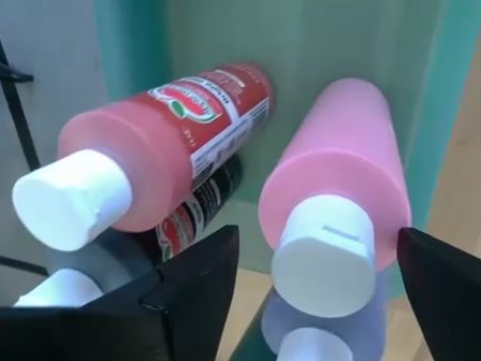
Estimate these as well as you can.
The red-pink bottle near 159,124 is positioned to the gripper's left.
To face the pale pink bottle near 336,199 head-on, the hand should translate 0.005 m to the right and 0.015 m up.
The distance from the camera to the red-pink bottle near 159,124 is 0.128 m.
The tool-frame vertical offset from the gripper line to the red-pink bottle near 159,124 comes out to 0.031 m up.
